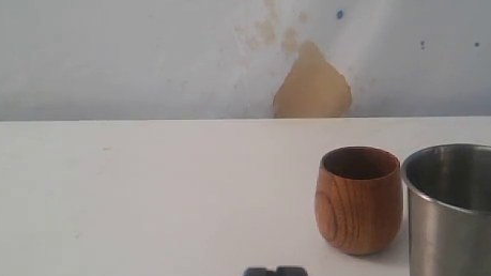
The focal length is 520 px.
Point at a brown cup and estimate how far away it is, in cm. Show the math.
Pixel: (358, 195)
Edge pixels: (358, 147), (358, 254)
Span in the image = 254 - 147 = 107 px
True span ~ 9.0 cm
Distance = focal length * true span / span in the image = 520 * 9.0 / 107 = 43.7 cm
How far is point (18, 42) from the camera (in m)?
0.721
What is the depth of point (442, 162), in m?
0.349
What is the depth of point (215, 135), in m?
0.685
